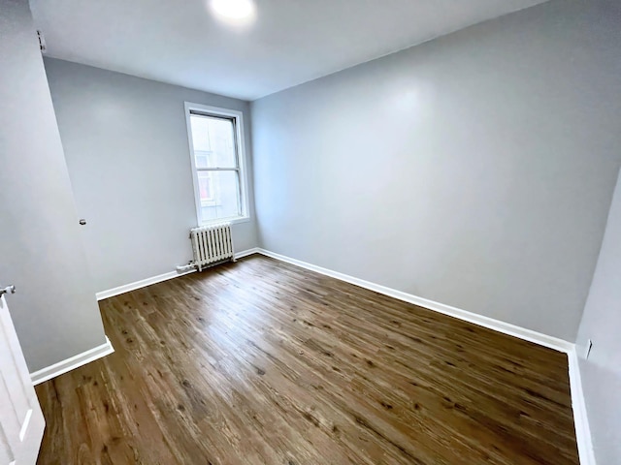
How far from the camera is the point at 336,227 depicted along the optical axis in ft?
11.2

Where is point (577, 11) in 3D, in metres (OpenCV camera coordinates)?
(1.72, -1.43, 1.68)

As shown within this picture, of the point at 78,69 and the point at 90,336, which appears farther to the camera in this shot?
the point at 78,69

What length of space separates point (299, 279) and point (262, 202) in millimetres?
1605

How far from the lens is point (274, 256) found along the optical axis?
4449mm

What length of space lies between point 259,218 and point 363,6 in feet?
10.9

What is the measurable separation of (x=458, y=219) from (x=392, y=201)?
67 centimetres

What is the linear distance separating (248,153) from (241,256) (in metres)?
1.74

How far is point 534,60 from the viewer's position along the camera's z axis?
73.2 inches

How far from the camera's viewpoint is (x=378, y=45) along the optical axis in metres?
2.38

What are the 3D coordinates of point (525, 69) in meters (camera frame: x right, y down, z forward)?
(1.57, -1.19, 1.90)

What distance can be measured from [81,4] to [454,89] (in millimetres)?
2795

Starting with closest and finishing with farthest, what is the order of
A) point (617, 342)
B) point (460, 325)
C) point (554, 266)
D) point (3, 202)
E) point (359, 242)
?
1. point (617, 342)
2. point (3, 202)
3. point (554, 266)
4. point (460, 325)
5. point (359, 242)

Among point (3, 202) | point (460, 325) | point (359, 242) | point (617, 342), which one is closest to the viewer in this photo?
point (617, 342)

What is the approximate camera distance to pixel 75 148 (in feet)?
8.95

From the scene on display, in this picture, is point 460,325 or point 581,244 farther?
point 460,325

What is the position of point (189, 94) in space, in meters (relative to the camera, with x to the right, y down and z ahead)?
(-1.63, -1.86, 3.51)

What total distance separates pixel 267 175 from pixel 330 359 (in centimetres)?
304

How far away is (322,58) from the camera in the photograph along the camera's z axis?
2641 millimetres

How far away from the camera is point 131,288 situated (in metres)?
3.27

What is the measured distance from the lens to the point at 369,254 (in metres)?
3.14

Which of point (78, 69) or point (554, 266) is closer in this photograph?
point (554, 266)

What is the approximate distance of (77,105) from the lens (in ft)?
8.80
